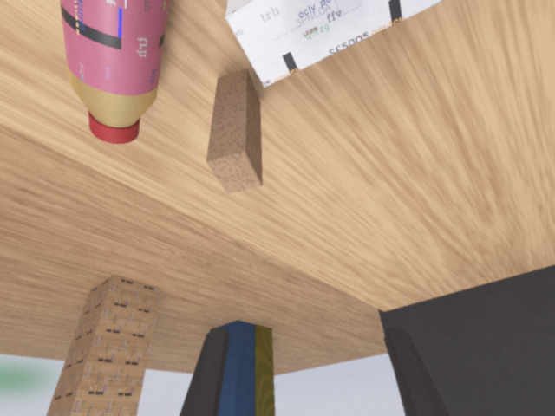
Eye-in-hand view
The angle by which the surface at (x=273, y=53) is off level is 0°.
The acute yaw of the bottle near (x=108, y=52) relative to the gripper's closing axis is 65°.
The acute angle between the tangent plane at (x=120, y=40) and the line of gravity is 72°.
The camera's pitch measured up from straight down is 53°.
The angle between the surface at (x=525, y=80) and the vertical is 90°.
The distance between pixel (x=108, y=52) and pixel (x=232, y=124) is 0.07 m.
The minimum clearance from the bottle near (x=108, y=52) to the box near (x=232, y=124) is 0.03 m.
